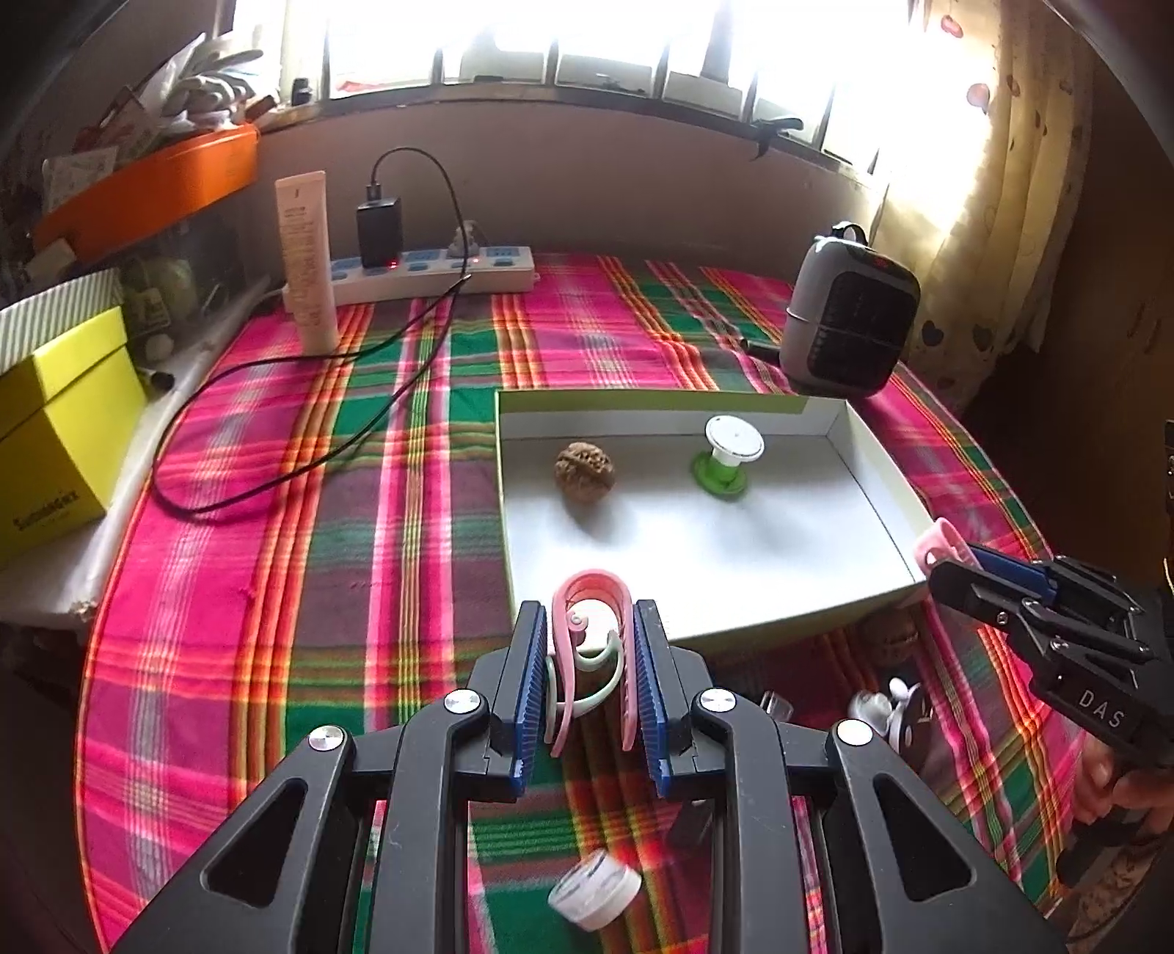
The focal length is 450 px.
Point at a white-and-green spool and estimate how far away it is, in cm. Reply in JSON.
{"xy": [727, 456], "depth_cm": 23.8}
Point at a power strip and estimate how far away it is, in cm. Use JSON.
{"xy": [434, 272], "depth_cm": 36.7}
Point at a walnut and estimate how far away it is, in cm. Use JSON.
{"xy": [584, 470], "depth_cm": 21.9}
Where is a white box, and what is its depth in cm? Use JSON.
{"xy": [874, 470], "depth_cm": 26.0}
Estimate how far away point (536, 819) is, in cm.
13.5
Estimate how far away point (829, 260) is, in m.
0.272
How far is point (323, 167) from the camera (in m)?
0.365
